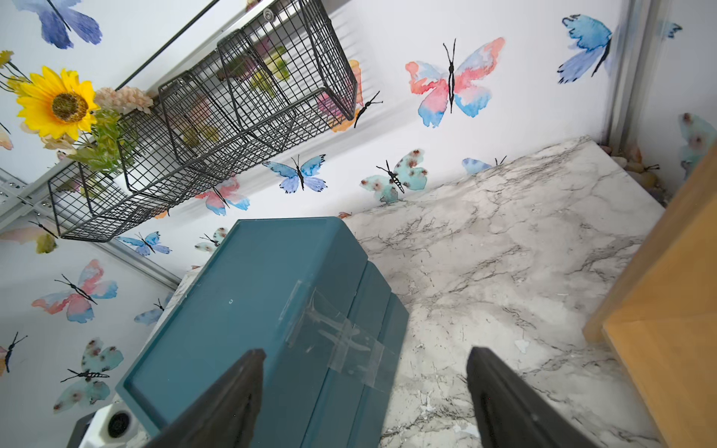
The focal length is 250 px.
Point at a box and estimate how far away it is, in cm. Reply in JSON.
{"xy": [241, 303], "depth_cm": 23.8}
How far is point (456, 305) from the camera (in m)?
0.369
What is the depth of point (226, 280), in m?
0.273
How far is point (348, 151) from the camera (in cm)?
51.0
